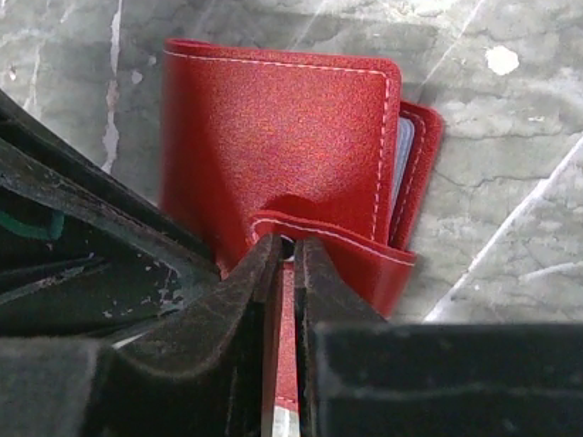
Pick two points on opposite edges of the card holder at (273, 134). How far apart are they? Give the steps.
Actual size ~ 7.8 cm
Opposite edges: (161, 164), (424, 190)
Size in the image = sqrt((424 - 161)**2 + (190 - 164)**2) = 264 px
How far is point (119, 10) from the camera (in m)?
0.18
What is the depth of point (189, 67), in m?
0.15
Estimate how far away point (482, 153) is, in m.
0.15
